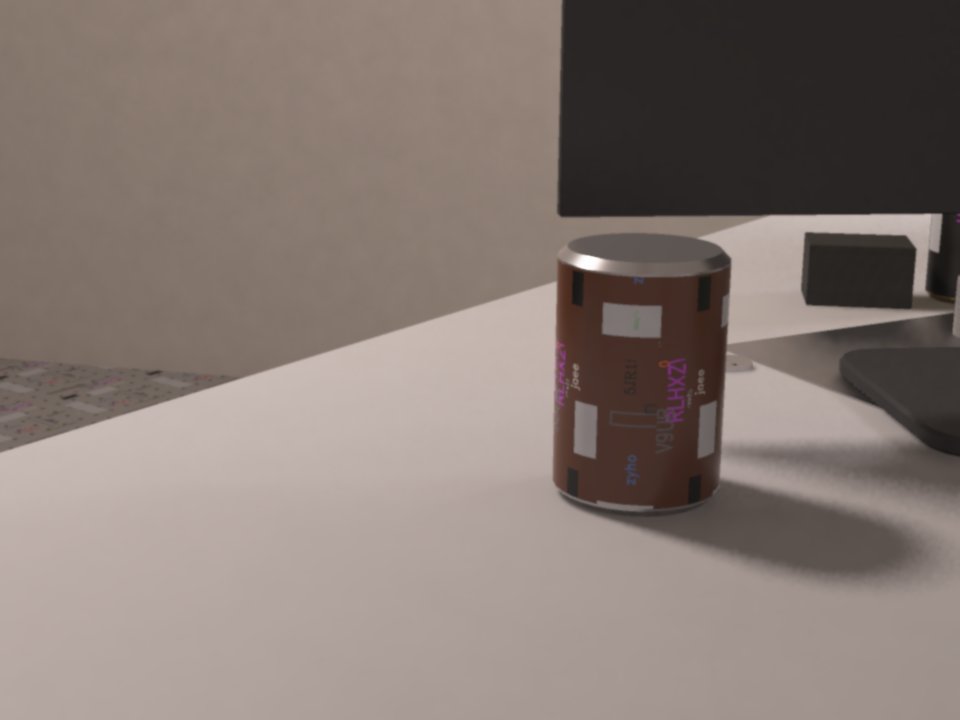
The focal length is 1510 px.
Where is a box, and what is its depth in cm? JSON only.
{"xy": [858, 270], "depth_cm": 101.0}
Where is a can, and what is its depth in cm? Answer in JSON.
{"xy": [640, 372], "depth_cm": 62.0}
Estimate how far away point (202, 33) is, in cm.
368.7
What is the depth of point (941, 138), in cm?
75.1
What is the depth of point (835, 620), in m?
0.54
